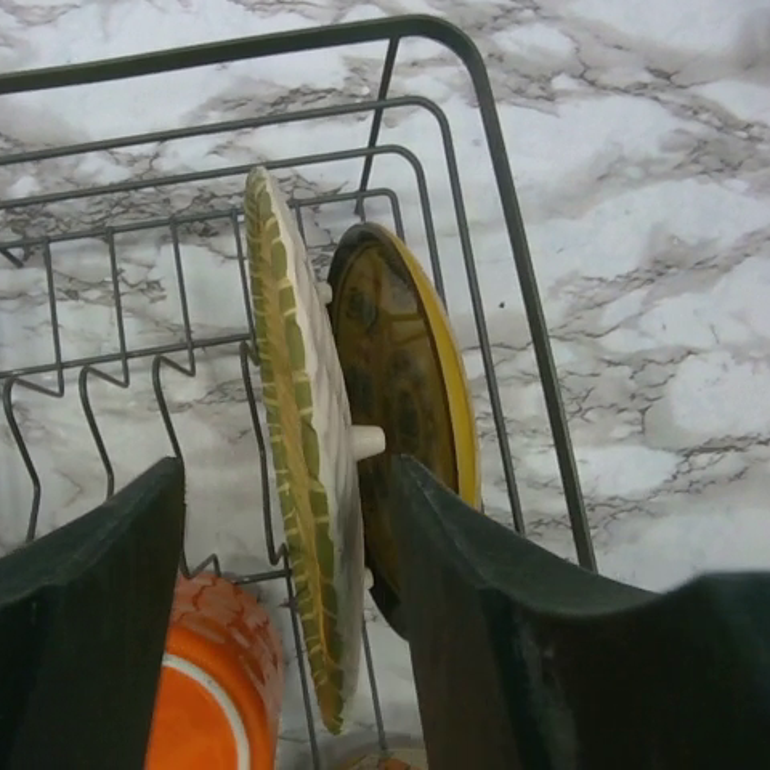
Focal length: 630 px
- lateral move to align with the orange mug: 0.022 m to the left
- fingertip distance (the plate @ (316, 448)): 0.024 m
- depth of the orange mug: 0.193 m
